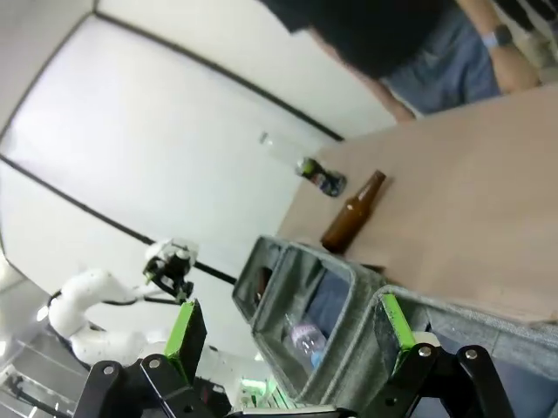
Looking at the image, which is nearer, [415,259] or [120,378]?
[120,378]

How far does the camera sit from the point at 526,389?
0.197m

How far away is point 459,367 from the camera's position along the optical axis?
0.082 m

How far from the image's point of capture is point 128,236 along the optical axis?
4.715ft

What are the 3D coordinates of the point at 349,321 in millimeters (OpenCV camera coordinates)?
(92, 141, 396)

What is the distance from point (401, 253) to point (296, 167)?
0.421 m

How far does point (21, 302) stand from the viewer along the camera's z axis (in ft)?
8.958

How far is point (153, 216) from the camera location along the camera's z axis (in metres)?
1.534

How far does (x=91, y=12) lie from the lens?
1.411 meters

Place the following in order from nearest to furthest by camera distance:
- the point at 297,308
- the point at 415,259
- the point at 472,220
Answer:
the point at 472,220
the point at 415,259
the point at 297,308

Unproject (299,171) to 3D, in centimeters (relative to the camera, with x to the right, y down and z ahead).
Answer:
(5.1, -11.3, 80.6)

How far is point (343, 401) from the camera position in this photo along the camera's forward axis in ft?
1.147

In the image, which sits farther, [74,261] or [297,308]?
[74,261]

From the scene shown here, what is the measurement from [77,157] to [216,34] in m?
1.003

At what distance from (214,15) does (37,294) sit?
356.5 cm

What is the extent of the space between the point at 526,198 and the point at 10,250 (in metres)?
2.260

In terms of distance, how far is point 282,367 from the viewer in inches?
20.40

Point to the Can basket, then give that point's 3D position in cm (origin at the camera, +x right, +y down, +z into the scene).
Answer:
(489, 318), at (17.5, 8.6, 21.4)
